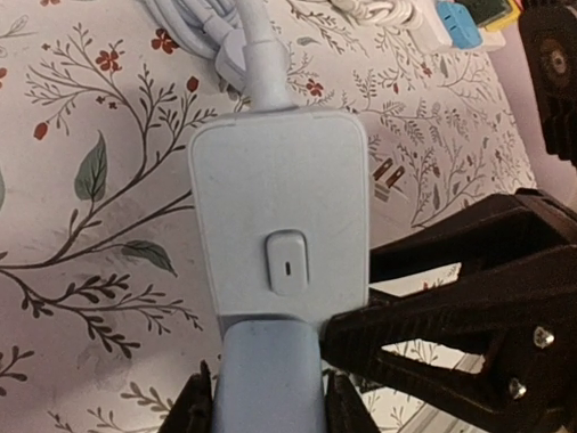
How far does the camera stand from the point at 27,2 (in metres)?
0.14

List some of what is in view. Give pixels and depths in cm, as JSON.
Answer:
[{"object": "blue plug", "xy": [266, 383], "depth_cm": 8.2}, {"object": "strip", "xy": [277, 189], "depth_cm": 9.0}]

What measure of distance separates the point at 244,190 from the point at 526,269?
0.08 metres

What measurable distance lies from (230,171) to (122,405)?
117mm

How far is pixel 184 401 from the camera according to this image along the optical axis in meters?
0.08

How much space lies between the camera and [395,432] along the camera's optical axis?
0.761 ft

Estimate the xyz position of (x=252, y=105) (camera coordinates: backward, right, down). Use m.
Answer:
(-0.092, -0.009, -0.027)

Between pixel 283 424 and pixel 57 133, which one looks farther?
pixel 57 133

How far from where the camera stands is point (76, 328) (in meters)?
0.14

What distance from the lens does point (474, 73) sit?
45.9 centimetres

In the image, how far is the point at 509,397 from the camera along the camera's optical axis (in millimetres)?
102

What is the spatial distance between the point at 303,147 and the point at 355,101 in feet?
0.66

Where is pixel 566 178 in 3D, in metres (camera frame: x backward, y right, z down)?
(-0.524, 0.454, -0.055)

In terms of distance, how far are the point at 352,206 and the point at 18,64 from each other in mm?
157

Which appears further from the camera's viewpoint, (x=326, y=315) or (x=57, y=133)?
(x=57, y=133)

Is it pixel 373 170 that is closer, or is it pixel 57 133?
pixel 57 133

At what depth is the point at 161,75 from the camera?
0.18 meters

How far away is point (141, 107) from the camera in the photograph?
0.17m
